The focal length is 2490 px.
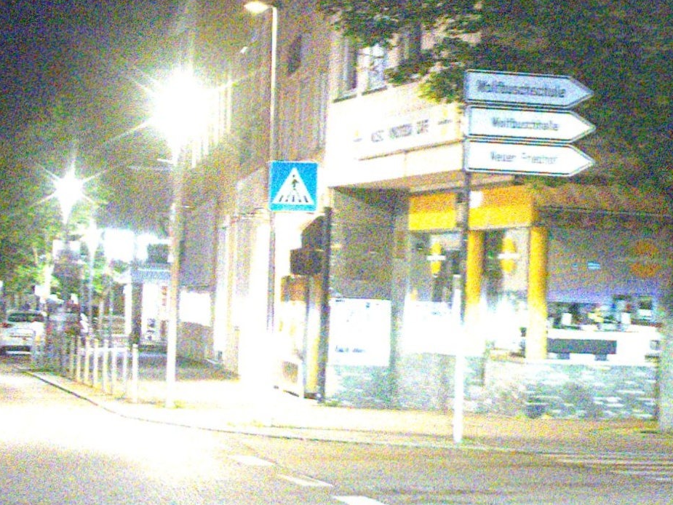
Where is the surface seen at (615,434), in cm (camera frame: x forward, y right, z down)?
(2818, 317, 206)

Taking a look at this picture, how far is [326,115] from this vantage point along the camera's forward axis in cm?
4530

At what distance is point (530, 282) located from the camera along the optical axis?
33716mm

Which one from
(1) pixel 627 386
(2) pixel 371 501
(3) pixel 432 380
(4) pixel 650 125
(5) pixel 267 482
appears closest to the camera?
(2) pixel 371 501

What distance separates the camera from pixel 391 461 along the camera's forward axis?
22.9 meters

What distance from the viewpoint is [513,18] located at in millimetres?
27653

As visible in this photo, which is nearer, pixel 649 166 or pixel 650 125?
pixel 650 125

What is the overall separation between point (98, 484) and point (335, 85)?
2363cm

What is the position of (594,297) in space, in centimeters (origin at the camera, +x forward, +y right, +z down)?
(3286, 341, 60)

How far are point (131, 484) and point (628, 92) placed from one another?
10.6 metres

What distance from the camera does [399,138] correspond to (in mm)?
35713

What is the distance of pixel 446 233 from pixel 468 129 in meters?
6.18

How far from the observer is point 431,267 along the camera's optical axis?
38.3 m

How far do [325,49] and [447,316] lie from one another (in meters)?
6.20

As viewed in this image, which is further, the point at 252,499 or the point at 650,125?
the point at 650,125

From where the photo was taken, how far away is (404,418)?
31.5 metres

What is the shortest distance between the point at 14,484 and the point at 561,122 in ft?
30.4

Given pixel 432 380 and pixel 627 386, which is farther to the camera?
pixel 432 380

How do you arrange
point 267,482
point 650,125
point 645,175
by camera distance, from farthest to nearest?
point 645,175
point 650,125
point 267,482

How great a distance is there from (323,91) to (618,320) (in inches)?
479

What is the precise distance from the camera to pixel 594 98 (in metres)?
26.7

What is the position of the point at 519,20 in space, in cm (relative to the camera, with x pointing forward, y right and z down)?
(2760, 202, -254)

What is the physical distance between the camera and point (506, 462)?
75.7 feet
